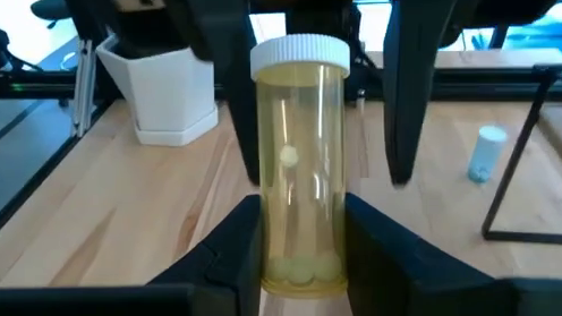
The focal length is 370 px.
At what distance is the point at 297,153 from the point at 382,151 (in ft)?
1.33

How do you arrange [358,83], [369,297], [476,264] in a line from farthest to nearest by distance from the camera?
[358,83] > [476,264] > [369,297]

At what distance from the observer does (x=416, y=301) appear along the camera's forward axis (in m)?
0.06

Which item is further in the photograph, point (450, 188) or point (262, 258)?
point (450, 188)

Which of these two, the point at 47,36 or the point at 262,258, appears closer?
the point at 262,258

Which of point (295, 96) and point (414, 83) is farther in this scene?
point (414, 83)

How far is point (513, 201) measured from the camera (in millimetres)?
400

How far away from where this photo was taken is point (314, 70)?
0.09 m

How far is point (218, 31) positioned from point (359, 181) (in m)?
0.35

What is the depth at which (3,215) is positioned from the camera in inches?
16.55

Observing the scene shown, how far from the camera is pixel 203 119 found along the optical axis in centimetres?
51.6

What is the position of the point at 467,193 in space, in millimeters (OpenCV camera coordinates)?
(206, 39, 415)

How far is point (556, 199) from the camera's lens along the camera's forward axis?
1.309ft

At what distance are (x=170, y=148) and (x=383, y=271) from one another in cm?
47.1

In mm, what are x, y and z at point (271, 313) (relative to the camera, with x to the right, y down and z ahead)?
(-9, 133, 318)

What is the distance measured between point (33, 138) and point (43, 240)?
2.03 metres

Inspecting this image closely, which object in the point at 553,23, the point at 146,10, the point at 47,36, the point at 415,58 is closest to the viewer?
the point at 415,58

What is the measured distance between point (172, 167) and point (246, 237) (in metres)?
0.42

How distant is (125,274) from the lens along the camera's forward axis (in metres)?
0.35

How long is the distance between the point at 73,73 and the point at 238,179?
44.1cm

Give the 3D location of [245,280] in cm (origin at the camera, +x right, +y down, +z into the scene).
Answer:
(-0.7, 2.2, 6.8)

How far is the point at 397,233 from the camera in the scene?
79 mm

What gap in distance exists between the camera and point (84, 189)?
1.474 ft
